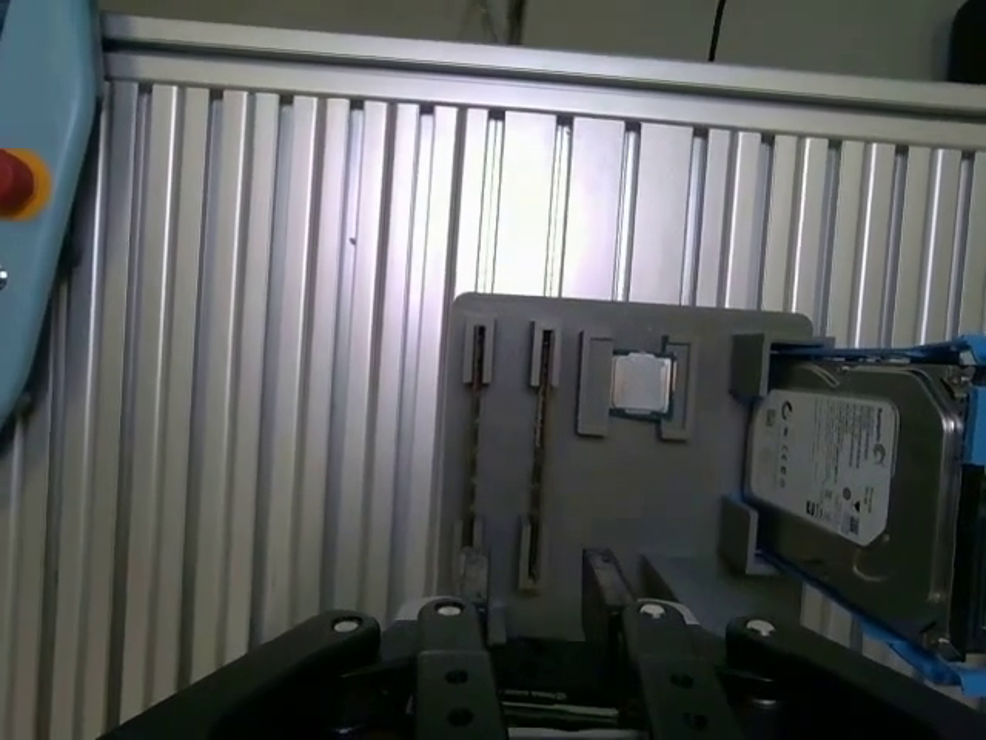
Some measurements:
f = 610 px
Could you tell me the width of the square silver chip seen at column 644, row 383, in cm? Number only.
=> 3.2
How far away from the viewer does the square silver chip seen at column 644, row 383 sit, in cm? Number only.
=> 33.6
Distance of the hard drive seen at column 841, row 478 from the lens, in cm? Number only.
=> 25.7
